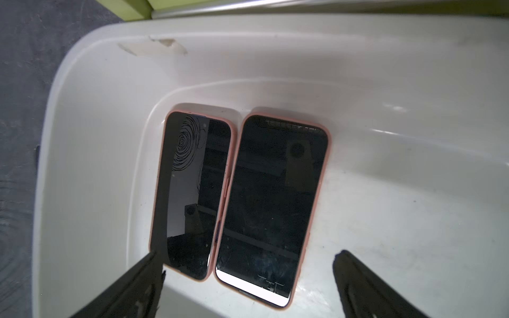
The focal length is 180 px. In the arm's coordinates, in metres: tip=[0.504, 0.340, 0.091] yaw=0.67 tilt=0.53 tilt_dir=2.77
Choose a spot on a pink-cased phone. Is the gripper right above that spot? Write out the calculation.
Pink-cased phone: at (280, 117)
Where the gripper would land: (271, 220)
Error right in the image ≈ 0.008 m
Error up in the image ≈ 0.082 m
Image right, in the arm's axes = (cos(yaw), sin(yaw)) = (cos(0.67), sin(0.67)) = (0.784, 0.621)
Image up, in the arm's axes = (-sin(yaw), cos(yaw)) = (-0.621, 0.784)
Move = error right × image right + error up × image up = 0.008 × (0.784, 0.621) + 0.082 × (-0.621, 0.784) = (-0.045, 0.069) m
Goal = tip + move = (0.504, 0.340) + (-0.045, 0.069) = (0.459, 0.409) m
Distance to move = √((-0.045)² + 0.069²) = 0.082 m
Lined up (within 0.02 m)? 0.082 ≥ 0.02, so no
